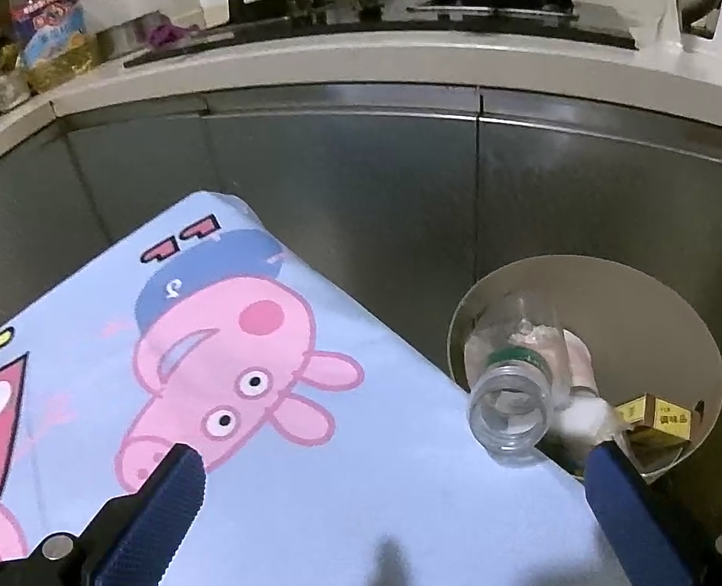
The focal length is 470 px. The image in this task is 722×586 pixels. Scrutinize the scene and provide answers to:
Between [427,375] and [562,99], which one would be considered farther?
[562,99]

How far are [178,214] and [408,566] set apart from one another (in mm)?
373

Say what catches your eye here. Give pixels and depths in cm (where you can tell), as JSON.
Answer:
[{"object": "beige bin", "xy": [667, 308], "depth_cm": 33.3}, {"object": "yellow box", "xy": [659, 419], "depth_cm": 25.7}, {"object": "stove", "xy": [476, 11]}, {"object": "clear capless plastic bottle", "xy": [510, 392]}, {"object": "kitchen counter", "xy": [400, 68], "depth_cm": 43.5}, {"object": "cartoon tablecloth", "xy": [262, 552], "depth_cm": 20.5}]

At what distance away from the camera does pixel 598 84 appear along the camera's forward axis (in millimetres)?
358

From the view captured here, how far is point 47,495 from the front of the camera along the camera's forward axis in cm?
23.1

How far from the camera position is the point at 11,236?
0.677 m

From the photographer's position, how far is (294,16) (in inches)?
22.63

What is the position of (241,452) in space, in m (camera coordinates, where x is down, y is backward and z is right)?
(0.088, -0.248, -0.068)

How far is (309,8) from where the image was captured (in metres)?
0.573

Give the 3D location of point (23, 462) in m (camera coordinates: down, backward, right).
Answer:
(0.114, -0.250, -0.239)

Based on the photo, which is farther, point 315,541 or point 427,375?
point 427,375

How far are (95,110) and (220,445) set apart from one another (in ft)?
2.290

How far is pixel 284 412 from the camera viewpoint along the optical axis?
26.5cm

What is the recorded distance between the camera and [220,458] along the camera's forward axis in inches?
9.69

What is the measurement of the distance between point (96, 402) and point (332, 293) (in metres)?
0.187

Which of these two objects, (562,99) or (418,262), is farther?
(418,262)

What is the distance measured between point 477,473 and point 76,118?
0.867 meters

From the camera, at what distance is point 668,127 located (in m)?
0.359
